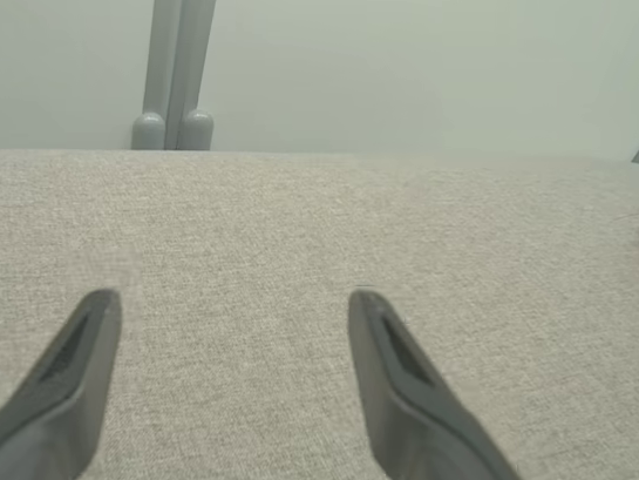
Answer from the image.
**How far is the spot at pixel [174, 7] from me, looking through this camera, in inches? Leave out the unit.**
22.1

**What distance is the spot at pixel [48, 112] from the camera at, in inches? Leave out the unit.**
21.9

**How far do you reckon the grey post at pixel [192, 14] is from the spot at pixel [279, 427], in inches? Leave out the unit.**
19.8

**What's the z-distance of the spot at pixel [358, 263] from the camera, in inches? Leave out the unit.**
10.9

**what depth is the grey post at pixel [192, 14] at
(in inches) Leave out the unit.**
22.8

**Pick the farther one: the spot at pixel [593, 48] or the spot at pixel [324, 135].**
spot at pixel [593, 48]

**Is the spot at pixel [279, 427] farther from the camera than the spot at pixel [575, 355]?**
no

**Please compute the straight-line distance between the spot at pixel [575, 355] and the spot at pixel [324, 135]. (in inches) Leave out the unit.**
20.8

